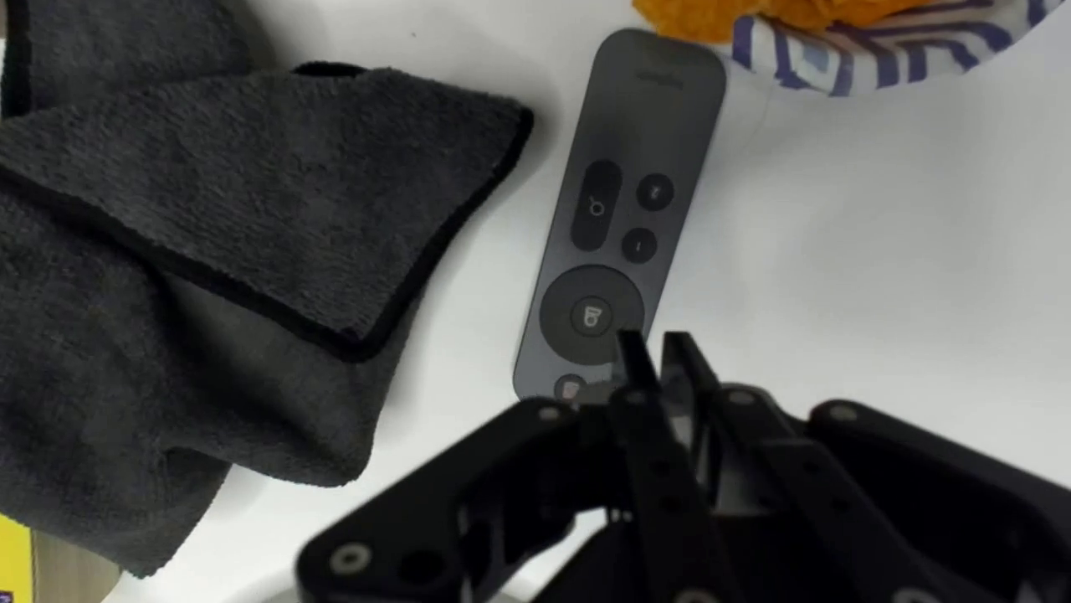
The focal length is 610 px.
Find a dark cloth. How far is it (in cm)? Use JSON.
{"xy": [276, 193], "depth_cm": 18.4}
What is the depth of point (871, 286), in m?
0.236
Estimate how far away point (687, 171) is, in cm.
22.0
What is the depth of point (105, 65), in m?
0.174
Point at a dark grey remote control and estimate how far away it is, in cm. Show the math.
Position in the image: (622, 213)
Endpoints: (556, 206), (679, 239)
Apparent span = √((679 − 556)² + (239 − 206)²) = 127 px
True span ≈ 4.7 cm
Distance from the camera = focal length × true span ÷ apparent span = 610 × 4.7 ÷ 127 = 22.6 cm
